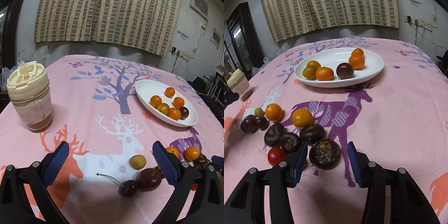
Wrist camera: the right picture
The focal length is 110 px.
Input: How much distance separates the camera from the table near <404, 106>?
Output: About 16.9 cm
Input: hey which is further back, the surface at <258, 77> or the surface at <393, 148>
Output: The surface at <258, 77>
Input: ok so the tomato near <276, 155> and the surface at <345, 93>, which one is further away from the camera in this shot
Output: The surface at <345, 93>
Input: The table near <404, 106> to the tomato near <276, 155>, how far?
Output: About 23.0 cm
